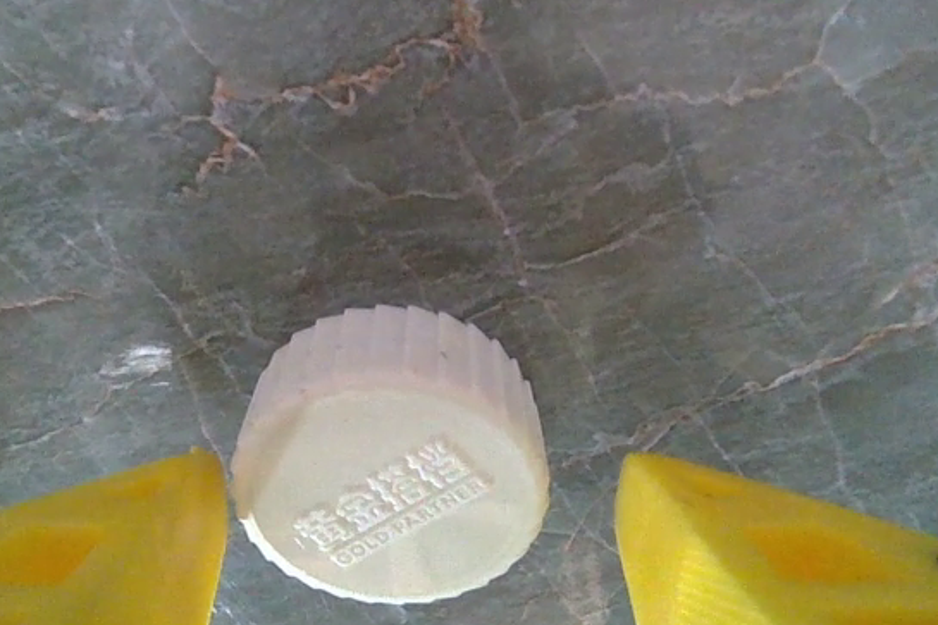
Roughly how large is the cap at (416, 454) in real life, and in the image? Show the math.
True span ≈ 3.9 cm
Edges: (234, 454), (544, 454)
Apparent span = 544 - 234 = 310 px
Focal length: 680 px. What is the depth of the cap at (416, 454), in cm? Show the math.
Distance = focal length · true span / apparent span = 680 · 3.9 / 310 = 8.6 cm
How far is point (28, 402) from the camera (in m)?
0.10
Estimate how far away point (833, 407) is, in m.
0.10
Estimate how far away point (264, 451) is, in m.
0.08
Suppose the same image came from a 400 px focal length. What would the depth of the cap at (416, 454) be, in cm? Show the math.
Distance = focal length · true span / apparent span = 400 · 3.9 / 310 = 5.0 cm
